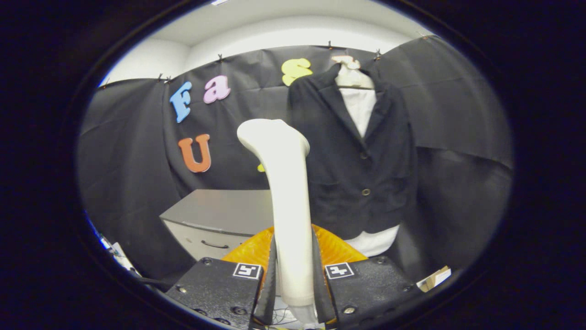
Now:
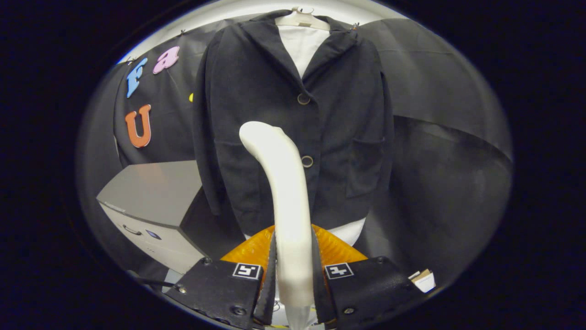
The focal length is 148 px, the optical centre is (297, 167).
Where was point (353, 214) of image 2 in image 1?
[392, 223]
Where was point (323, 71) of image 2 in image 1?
[374, 134]
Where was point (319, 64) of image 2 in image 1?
[372, 130]
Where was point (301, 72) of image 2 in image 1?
[362, 136]
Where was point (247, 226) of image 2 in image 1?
hidden
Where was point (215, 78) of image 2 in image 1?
[309, 138]
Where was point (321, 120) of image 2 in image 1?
[374, 166]
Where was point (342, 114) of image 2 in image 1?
[385, 161]
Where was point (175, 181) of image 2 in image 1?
[260, 206]
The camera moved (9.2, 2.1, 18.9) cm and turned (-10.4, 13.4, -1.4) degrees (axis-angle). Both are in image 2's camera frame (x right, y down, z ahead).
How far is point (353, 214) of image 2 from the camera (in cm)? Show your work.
Match in image 1: (392, 223)
Lens distortion: too large to triangulate
Estimated depth ~ 31.9 cm
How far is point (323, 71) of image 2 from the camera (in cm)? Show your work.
Match in image 1: (374, 134)
Lens distortion: too large to triangulate
Estimated depth ~ 21.2 cm
